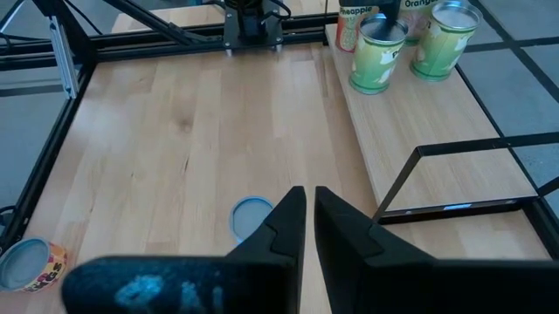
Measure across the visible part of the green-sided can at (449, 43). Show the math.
Actual size ≈ 6.3 cm
Opposite edges: (426, 31), (463, 50)
Size in pixels = √((463 - 426)² + (50 - 31)²) = 42 px
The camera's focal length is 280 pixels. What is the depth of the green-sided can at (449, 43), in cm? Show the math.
Depth = focal length · actual size / size in pixels = 280 · 6.3 / 42 = 42.0 cm
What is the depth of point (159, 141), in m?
0.492
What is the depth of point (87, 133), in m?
0.514
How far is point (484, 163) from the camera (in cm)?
38.0
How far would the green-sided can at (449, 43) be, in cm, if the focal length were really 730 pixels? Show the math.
Depth = focal length · actual size / size in pixels = 730 · 6.3 / 42 = 109.5 cm
